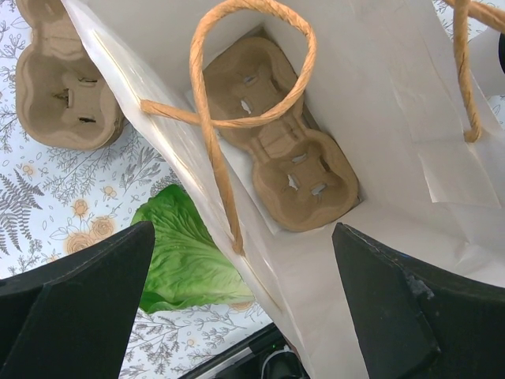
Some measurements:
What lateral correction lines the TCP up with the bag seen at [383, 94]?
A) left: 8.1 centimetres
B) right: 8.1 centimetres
B) right: 8.1 centimetres
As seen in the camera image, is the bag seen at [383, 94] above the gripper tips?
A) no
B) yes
B) yes
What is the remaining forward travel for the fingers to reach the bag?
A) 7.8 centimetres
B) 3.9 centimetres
A) 7.8 centimetres
